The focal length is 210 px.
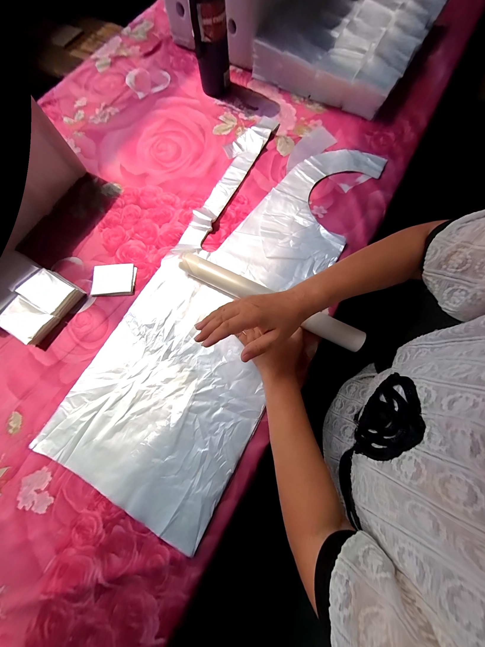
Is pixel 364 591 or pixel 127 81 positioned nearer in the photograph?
pixel 364 591

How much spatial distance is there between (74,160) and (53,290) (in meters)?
0.29

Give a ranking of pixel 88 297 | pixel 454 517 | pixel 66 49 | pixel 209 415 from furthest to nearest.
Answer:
1. pixel 66 49
2. pixel 88 297
3. pixel 209 415
4. pixel 454 517

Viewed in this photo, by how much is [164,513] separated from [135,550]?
62mm

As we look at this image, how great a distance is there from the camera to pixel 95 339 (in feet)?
1.28

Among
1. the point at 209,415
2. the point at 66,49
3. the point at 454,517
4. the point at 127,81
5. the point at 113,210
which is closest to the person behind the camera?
the point at 454,517

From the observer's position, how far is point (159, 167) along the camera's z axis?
49.0 centimetres

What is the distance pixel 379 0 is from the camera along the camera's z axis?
20.36 inches

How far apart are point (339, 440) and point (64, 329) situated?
0.54m

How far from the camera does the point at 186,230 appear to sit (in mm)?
445

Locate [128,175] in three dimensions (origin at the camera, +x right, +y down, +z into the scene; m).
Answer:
(-0.267, -0.345, 0.485)

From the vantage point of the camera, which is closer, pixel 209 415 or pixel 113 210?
pixel 209 415

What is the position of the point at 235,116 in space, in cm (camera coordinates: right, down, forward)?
(-1.8, -52.2, 52.4)

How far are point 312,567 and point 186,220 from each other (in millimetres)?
557

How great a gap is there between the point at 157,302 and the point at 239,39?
0.68 meters

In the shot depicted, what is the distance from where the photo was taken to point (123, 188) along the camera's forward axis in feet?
1.56

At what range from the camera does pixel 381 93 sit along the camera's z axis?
470 mm

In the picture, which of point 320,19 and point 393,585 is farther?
point 320,19

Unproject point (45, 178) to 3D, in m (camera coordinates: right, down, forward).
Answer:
(-0.397, -0.292, 0.417)

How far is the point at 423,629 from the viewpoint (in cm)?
13.7

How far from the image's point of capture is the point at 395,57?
18.71 inches

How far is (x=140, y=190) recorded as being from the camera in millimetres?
474

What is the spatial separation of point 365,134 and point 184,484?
0.83 meters
